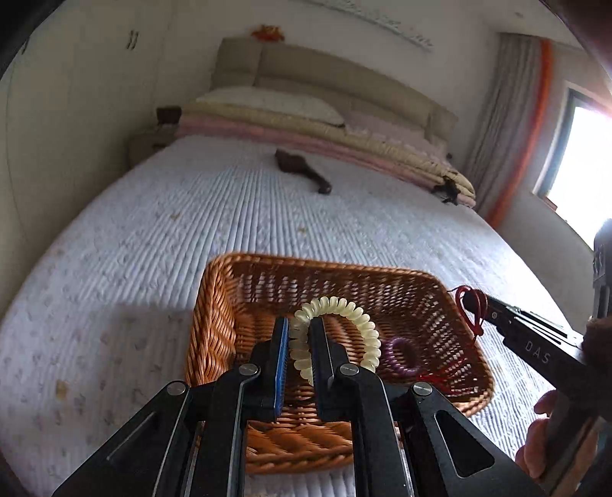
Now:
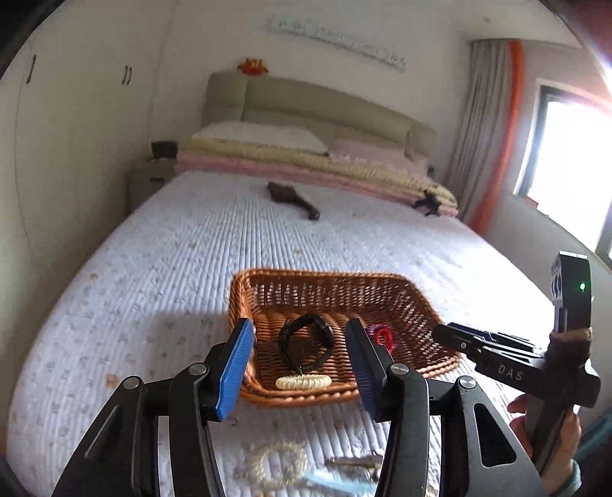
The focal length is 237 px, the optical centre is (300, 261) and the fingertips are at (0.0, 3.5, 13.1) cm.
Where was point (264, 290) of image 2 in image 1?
[252, 282]
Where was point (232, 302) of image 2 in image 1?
[199, 300]
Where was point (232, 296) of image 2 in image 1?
[201, 292]
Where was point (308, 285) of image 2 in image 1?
[312, 279]
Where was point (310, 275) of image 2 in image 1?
[315, 266]
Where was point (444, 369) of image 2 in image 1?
[476, 408]
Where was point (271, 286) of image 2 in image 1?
[261, 278]
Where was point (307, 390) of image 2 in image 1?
[296, 452]
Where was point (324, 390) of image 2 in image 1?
[321, 452]
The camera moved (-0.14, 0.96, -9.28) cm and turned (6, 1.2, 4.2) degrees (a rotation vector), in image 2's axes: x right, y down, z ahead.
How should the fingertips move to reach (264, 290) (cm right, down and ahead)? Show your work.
Match in image 1: (252, 282)
Lens distortion: small
Corrected for the turn = (252, 282) rotated by (-6, -1.2, -4.2) degrees = (249, 311)
Parallax in y = 311 - 290 = 21 px
Pixels from centre = 311 - 261 = 50 px
Depth = (focal length * move down - pixels from centre * move ahead) / parallax = (237 * 0.96 - 50 * (-9.28)) / 21 = (227.52 - (-464)) / 21 = 691.52 / 21 = 32.9 cm
Right of the camera = (x - centre x) * depth / focal length = (264 - 300) * 32.9 / 237 = -5.0 cm
Down from the camera = (y - centre y) * depth / focal length = (290 - 261) * 32.9 / 237 = 4.0 cm
Offset = (right, down, depth) - fingertips = (-5.0, 4.0, 32.9) - (0.0, 3.5, 13.1) = (-5.0, 0.5, 19.8) cm
Between the fingers? no
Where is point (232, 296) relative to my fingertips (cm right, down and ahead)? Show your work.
Match in image 1: (201, 292)
Lens distortion: small
Corrected for the turn = (201, 292) rotated by (-6, -1.2, -4.2) degrees = (196, 326)
Parallax in x = 196 - 232 = -36 px
Pixels from centre = 196 - 300 = -104 px
Depth = (focal length * move right - pixels from centre * move ahead) / parallax = (237 * (-0.14) - (-104) * (-9.28)) / (-36) = (-33.18 - 965.12) / (-36) = -998.3 / (-36) = 27.7 cm
Right of the camera ~ -8.2 cm
Down from the camera ~ 4.2 cm
Offset = (right, down, depth) - fingertips = (-8.2, 4.2, 27.7) - (0.0, 3.5, 13.1) = (-8.2, 0.7, 14.6) cm
Between the fingers? no
